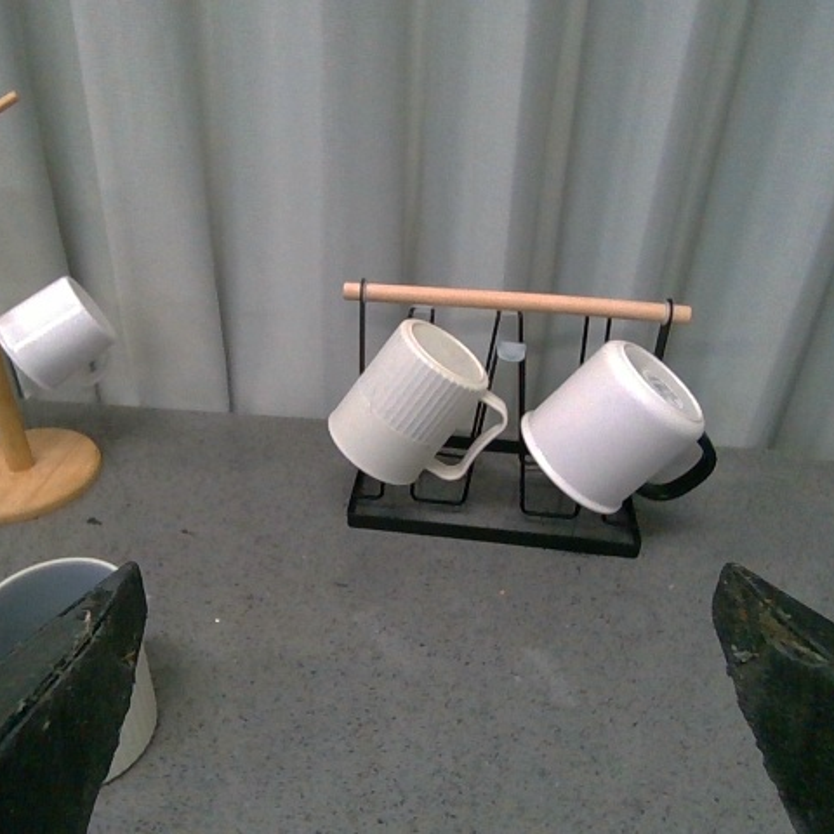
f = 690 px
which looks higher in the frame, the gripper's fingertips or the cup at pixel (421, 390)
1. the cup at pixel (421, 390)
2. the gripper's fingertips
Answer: 1
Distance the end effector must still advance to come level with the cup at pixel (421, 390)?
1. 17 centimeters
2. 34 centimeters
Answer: 2
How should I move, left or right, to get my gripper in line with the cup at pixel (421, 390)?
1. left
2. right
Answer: 2
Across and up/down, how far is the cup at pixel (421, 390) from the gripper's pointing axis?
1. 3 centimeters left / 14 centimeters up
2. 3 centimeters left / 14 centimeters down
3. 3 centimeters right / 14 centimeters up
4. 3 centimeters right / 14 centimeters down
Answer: 4
